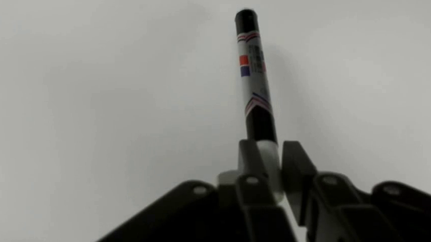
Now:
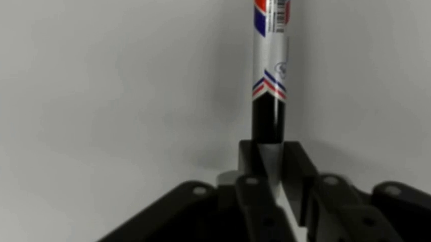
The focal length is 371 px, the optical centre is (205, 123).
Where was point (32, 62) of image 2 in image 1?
[12, 47]
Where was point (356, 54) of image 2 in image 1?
[200, 90]
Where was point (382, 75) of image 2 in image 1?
[213, 106]
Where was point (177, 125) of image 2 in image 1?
[88, 107]
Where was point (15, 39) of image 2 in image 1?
[7, 31]
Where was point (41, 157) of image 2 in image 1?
out of view
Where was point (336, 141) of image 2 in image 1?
[182, 141]
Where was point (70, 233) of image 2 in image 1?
out of view
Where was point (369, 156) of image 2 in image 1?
[200, 156]
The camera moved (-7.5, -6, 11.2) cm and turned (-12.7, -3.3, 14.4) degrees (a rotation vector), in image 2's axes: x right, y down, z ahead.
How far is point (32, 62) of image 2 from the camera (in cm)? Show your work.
In image 1: (12, 47)
Lens distortion: small
Without the rotation = (12, 47) rotated by (12.7, 3.3, -14.4) degrees = (5, 11)
Parallax in y = 11 - 62 = -51 px
Pixels from centre = 11 - 123 = -112 px
Depth = (focal length * move down - pixels from centre * move ahead) / parallax = (371 * (-6) - (-112) * 11.2) / (-51) = (-2226 - (-1254.4)) / (-51) = -971.6 / (-51) = 19.1 cm
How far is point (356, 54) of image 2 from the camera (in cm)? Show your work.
In image 1: (200, 90)
Lens distortion: small
Without the rotation = (200, 90) rotated by (12.7, 3.3, -14.4) degrees = (202, 5)
Parallax in x = 202 - 356 = -154 px
Pixels from centre = 202 - 205 = -3 px
Depth = (focal length * move right - pixels from centre * move ahead) / parallax = (371 * (-7.5) - (-3) * 11.2) / (-154) = (-2782.5 - (-33.6)) / (-154) = -2748.9 / (-154) = 17.9 cm
